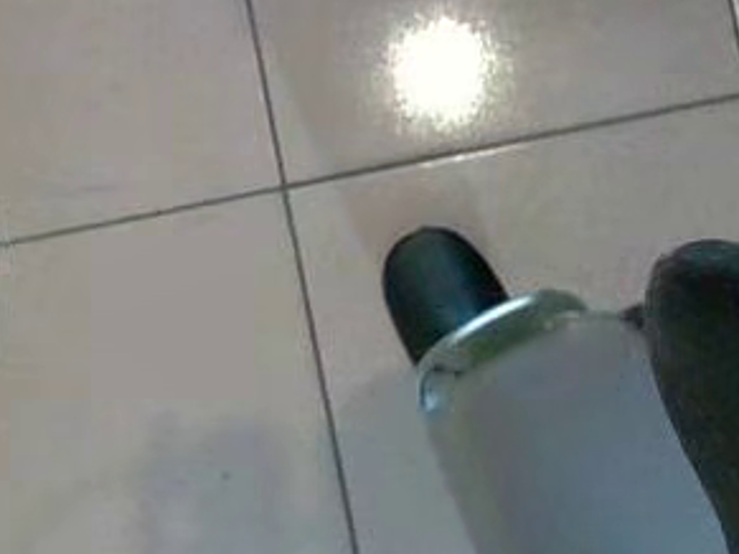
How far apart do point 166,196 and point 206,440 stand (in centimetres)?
16.0

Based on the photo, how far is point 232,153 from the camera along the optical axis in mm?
660

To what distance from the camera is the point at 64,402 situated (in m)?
0.674

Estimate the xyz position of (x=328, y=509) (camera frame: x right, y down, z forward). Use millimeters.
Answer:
(-28, 148, 675)

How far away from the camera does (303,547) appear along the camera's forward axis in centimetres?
67.7

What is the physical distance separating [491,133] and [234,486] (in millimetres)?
279

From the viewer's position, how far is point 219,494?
67.6cm

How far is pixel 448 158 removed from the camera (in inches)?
25.78

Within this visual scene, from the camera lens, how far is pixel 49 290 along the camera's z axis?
0.670 metres

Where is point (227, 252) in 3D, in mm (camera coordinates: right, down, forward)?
(-93, -15, 664)

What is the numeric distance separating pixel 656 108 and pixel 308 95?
214mm

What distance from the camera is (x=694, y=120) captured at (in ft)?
2.121

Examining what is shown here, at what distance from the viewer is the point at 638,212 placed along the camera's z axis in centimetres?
65.0

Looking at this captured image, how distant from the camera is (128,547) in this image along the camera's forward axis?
2.227 feet

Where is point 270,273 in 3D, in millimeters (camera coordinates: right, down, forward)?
(-64, -2, 664)

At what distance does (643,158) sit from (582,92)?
0.055m
